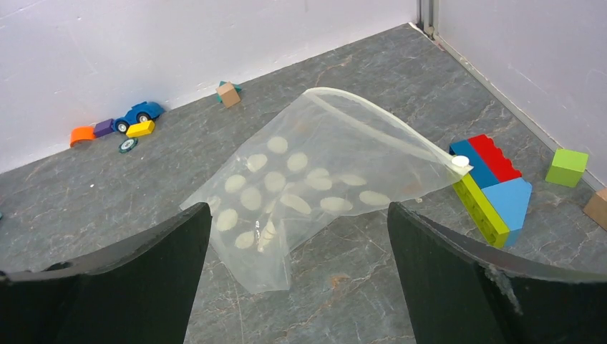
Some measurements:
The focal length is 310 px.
Quick one: depth of the spot at pixel (351, 259)? Round it. Tell me briefly.
Looks like 32 cm.

Which sits in front relative to the camera, the spot at pixel (67, 325) or the spot at pixel (283, 147)? Tell me briefly.
I'd say the spot at pixel (67, 325).

dist the spot at pixel (261, 282) to the spot at pixel (283, 147)? Round it. Tell me briefly.
Just about 19 cm.

